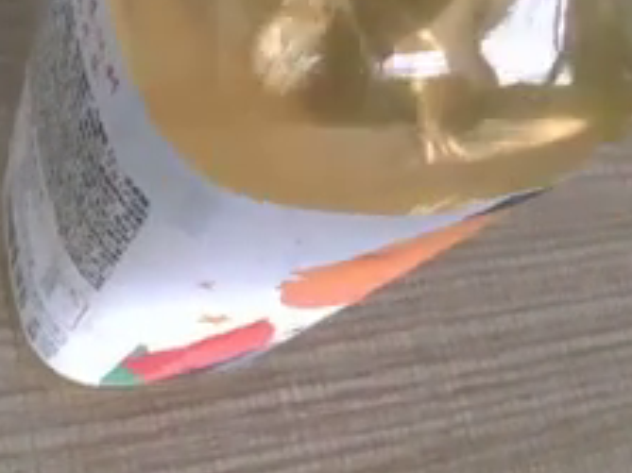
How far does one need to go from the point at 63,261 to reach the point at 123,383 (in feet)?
0.21

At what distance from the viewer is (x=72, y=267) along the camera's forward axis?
0.443 ft

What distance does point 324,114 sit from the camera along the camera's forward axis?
3.22 inches

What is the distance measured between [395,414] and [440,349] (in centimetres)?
2.3

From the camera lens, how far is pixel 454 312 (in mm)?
246

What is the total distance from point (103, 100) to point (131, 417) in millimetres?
119

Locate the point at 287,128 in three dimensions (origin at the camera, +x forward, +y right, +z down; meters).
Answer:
(0.084, -0.003, -0.010)

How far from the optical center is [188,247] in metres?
0.11

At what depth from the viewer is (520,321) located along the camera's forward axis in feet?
0.83

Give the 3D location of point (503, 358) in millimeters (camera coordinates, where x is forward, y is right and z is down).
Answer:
(247, 48, 32)

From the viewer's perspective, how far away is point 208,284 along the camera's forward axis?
0.382ft

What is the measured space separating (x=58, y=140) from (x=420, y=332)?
0.14 metres

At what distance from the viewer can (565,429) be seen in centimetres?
24.6

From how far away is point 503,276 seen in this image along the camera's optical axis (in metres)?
0.26

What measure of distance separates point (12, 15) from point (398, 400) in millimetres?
138

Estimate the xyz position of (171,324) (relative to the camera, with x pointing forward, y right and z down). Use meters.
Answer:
(0.135, -0.022, 0.013)

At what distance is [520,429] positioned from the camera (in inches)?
9.47
